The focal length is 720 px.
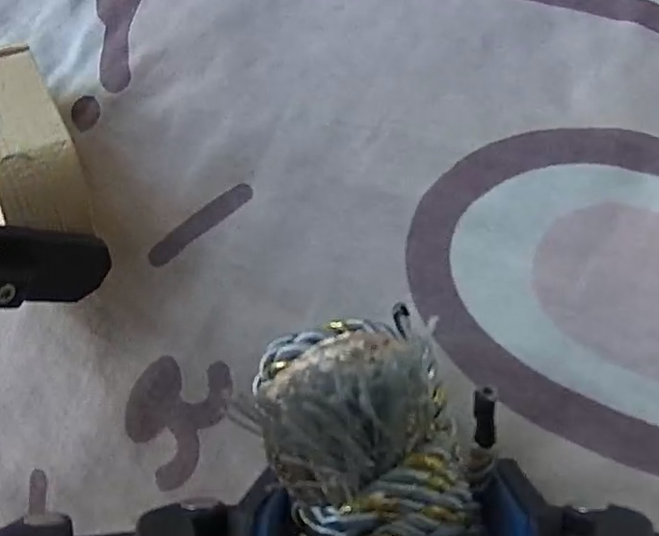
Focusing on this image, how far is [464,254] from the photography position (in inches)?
7.20

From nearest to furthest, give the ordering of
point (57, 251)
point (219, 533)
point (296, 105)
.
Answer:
point (219, 533), point (57, 251), point (296, 105)

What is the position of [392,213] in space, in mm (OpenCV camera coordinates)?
(17, -15, 191)

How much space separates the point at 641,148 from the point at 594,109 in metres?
0.02

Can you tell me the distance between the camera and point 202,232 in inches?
7.96

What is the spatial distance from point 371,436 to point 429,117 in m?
0.11

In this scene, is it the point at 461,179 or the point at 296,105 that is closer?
the point at 461,179

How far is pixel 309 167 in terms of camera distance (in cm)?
20.2

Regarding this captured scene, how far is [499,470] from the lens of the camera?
0.384ft

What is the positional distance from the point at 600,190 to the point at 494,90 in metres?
0.04

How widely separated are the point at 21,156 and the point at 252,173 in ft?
0.22

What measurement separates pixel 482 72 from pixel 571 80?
0.087ft

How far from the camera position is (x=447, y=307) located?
179mm

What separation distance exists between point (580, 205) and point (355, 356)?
3.64 inches

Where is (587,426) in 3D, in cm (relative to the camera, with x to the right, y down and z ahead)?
(6.1, 3.8, 16.0)

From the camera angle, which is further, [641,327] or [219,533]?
[641,327]

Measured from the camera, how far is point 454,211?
0.19m

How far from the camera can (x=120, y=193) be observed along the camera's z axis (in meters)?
0.21

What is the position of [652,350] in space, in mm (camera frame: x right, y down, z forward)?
(79, 20, 163)

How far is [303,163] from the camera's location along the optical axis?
20.3 cm

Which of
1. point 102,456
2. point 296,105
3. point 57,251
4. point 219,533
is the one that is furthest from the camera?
point 296,105

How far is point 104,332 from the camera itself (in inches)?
7.81

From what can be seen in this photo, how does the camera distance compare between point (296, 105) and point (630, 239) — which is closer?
point (630, 239)
